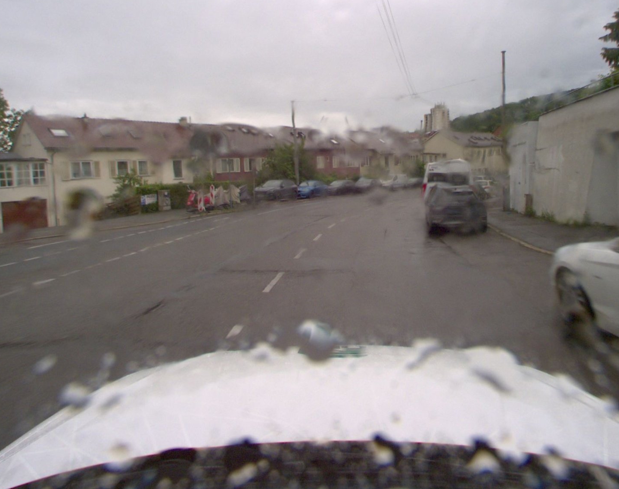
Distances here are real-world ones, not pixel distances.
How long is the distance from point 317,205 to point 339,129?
35096 mm

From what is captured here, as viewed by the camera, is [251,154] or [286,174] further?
[251,154]

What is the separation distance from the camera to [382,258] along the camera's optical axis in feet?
30.3

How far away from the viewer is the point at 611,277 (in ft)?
12.0

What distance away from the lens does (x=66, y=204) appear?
32491 millimetres

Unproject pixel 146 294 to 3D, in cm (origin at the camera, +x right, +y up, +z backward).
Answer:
(-237, -68, -637)

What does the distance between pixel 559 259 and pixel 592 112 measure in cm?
983

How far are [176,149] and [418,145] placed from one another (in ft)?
135

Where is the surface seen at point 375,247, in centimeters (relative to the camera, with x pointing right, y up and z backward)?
(172, -6, -1084)

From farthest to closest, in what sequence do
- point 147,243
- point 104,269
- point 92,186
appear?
point 92,186 > point 147,243 > point 104,269

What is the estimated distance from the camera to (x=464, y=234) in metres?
12.9

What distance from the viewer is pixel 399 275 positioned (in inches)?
289

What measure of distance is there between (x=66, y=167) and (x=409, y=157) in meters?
47.1

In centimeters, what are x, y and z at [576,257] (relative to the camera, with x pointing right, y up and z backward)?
(273, -13, -420)

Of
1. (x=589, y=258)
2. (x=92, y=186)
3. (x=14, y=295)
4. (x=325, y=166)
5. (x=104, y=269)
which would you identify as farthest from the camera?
(x=325, y=166)

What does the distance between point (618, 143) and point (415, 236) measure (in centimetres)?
612

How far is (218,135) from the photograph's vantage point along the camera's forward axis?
143 feet

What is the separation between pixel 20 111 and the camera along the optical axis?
36871mm

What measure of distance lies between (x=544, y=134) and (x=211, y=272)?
1440cm

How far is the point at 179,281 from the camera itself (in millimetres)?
7098

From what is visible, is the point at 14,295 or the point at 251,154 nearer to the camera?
the point at 14,295

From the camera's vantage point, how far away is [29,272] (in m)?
8.14
